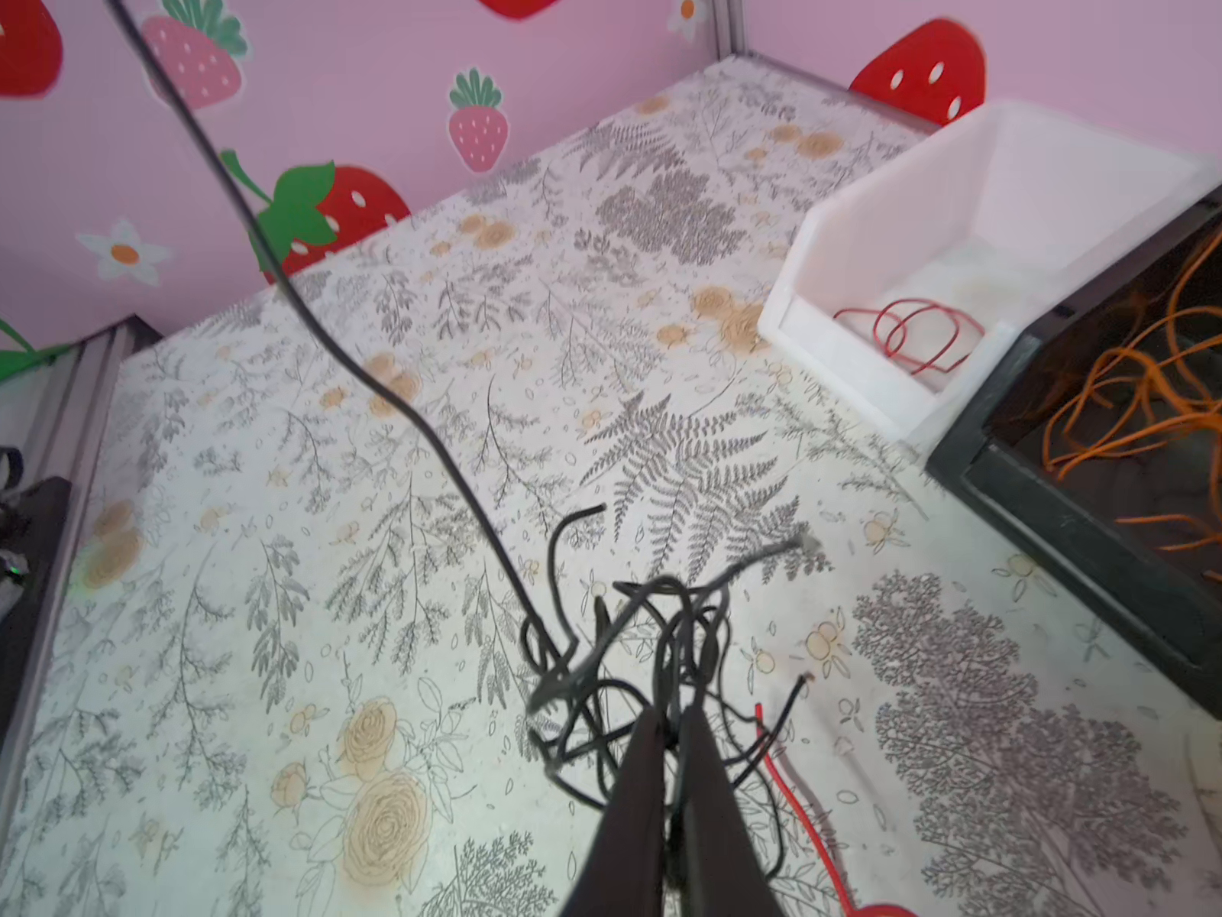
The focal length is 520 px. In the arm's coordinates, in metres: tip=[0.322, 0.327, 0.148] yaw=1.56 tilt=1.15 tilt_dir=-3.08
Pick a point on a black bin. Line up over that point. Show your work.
Black bin: pixel (1136, 556)
Spot straight below the gripper: (722, 818)
Gap right in the image: about 0.155 m
Gap up in the image: about 0.063 m
Image right, in the arm's axes = (cos(yaw), sin(yaw)) = (cos(1.56), sin(1.56)) = (0.011, 1.000)
Image up, in the arm's axes = (-sin(yaw), cos(yaw)) = (-1.000, 0.011)
Move = gap right * image right + gap up * image up = 0.155 * (0.011, 1.000) + 0.063 * (-1.000, 0.011) = (-0.061, 0.156) m
Target = tip + move = (0.322, 0.327) + (-0.061, 0.156) = (0.261, 0.483) m
Length of the move = sqrt((-0.061)^2 + 0.156^2) = 0.168 m
Lined up already (within 0.02 m)? 0.168 >= 0.02, so no
